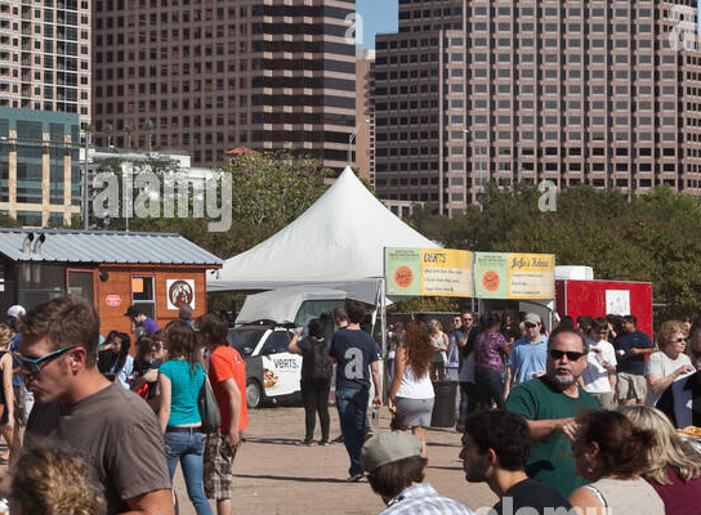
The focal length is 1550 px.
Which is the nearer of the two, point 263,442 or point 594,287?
point 263,442

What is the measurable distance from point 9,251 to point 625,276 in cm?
4139

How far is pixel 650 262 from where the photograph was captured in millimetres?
66604

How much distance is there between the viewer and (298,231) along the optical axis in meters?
37.6

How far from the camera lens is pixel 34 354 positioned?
5885mm

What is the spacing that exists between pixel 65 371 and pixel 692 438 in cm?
546

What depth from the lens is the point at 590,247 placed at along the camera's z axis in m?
67.3

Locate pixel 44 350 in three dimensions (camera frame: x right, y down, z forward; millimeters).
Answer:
(-1164, 358, 5840)

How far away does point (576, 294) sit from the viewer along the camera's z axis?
44488 mm

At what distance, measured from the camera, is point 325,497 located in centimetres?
1640

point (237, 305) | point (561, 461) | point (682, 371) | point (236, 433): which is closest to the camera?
point (561, 461)

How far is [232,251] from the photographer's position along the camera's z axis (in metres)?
69.8

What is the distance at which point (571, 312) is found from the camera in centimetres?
4473

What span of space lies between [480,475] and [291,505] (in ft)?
28.2

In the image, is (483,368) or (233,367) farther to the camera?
(483,368)

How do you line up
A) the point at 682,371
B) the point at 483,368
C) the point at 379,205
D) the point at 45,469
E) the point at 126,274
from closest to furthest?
the point at 45,469 < the point at 682,371 < the point at 483,368 < the point at 126,274 < the point at 379,205

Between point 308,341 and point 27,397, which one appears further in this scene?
point 308,341

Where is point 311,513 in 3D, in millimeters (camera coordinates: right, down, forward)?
(-383, 2480, 15103)

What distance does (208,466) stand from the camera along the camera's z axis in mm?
12585

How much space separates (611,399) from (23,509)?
9981 mm

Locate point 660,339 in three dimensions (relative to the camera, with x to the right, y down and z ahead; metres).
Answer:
(3.30, 0.88, 17.20)

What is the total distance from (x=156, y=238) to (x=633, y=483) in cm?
2666

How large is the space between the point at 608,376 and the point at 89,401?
49.1 ft
